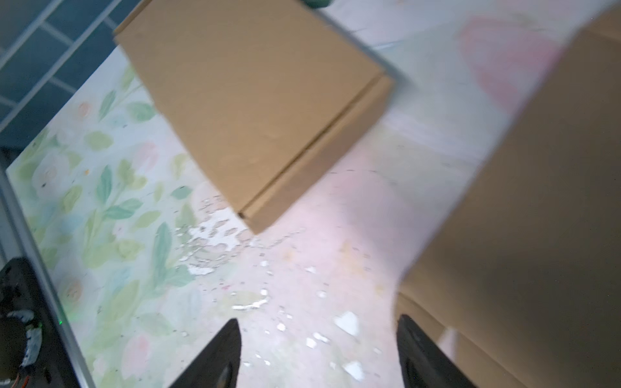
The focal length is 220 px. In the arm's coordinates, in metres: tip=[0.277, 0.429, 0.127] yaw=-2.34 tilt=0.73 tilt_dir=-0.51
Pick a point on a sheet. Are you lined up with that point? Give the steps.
Sheet: pixel (521, 218)
Where the gripper would land if lowered vertically: (341, 291)
Offset right in the image: about 0.152 m
Offset up in the image: about 0.057 m
Image right, in the arm's axes = (cos(yaw), sin(yaw)) = (cos(-2.34), sin(-2.34)) = (-0.696, -0.718)
Image up, in the arm's axes = (-sin(yaw), cos(yaw)) = (0.718, -0.696)
Move = offset right * image right + offset up * image up = 0.152 * (-0.696, -0.718) + 0.057 * (0.718, -0.696) = (-0.065, -0.149) m
New position = tip + move = (0.277, 0.429) + (-0.065, -0.149) = (0.212, 0.280) m
Length of the move = sqrt((-0.065)^2 + (-0.149)^2) = 0.163 m
Lined up (within 0.02 m)? 0.163 >= 0.02, so no
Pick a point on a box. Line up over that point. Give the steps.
Box: pixel (256, 111)
Where the gripper would land if lowered vertically: (341, 291)
Offset right in the image: about -0.063 m
Offset up in the image: about 0.146 m
Image right, in the arm's axes = (cos(yaw), sin(yaw)) = (cos(-2.34), sin(-2.34)) = (-0.696, -0.718)
Image up, in the arm's axes = (-sin(yaw), cos(yaw)) = (0.718, -0.696)
Move = offset right * image right + offset up * image up = -0.063 * (-0.696, -0.718) + 0.146 * (0.718, -0.696) = (0.149, -0.056) m
New position = tip + move = (0.277, 0.429) + (0.149, -0.056) = (0.426, 0.373) m
Length of the move = sqrt(0.149^2 + (-0.056)^2) = 0.159 m
Lined up to begin with (within 0.02 m)? 0.159 >= 0.02, so no
